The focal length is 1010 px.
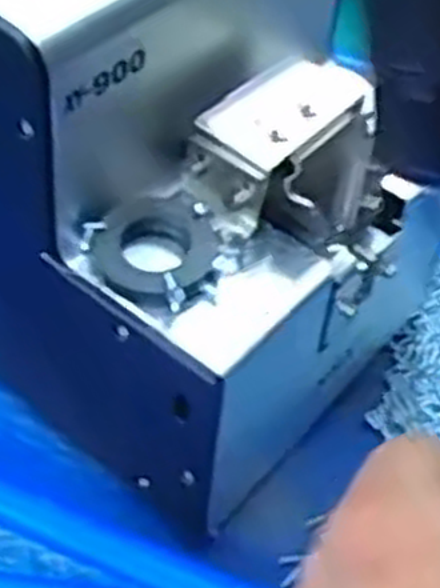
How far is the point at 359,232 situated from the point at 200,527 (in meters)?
0.09

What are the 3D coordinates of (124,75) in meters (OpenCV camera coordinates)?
(-0.022, -0.051, 0.232)

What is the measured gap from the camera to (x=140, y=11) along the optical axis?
0.23 m

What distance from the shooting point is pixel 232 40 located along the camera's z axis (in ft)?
0.87

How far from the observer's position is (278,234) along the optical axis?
0.27 m

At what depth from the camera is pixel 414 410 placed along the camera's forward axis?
329 millimetres

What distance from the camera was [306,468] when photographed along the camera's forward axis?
1.017 feet

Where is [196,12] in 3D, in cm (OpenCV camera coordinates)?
(-0.6, -7.0, 24.6)

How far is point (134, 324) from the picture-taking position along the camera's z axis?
0.24 meters

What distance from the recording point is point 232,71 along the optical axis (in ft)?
0.90

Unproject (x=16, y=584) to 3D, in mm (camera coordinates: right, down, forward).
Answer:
(-50, 71, 259)

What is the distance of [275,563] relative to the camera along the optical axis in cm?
29.1

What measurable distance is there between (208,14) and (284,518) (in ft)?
0.47

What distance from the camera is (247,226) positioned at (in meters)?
0.26

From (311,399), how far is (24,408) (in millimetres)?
89
